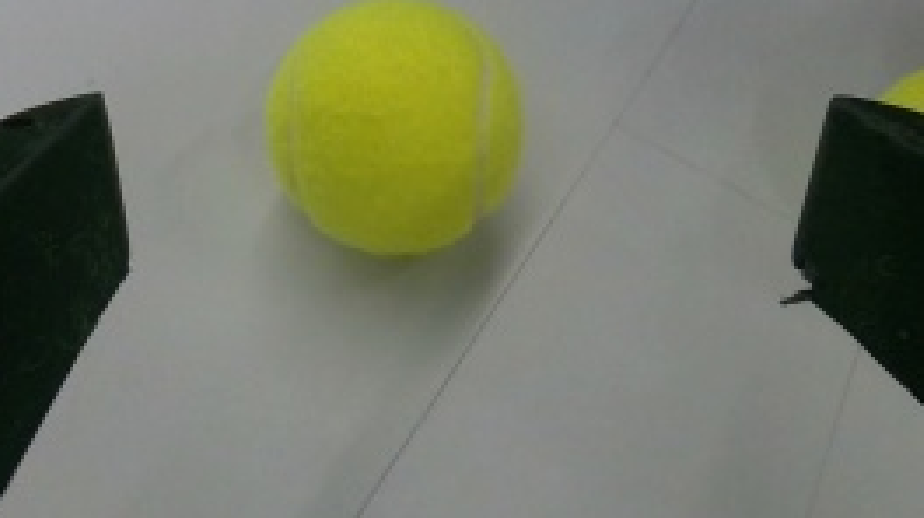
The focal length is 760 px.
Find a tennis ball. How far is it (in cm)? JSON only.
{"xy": [393, 96], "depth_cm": 16.8}
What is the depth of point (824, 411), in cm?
20.0
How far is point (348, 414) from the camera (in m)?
0.185
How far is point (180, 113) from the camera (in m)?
0.236
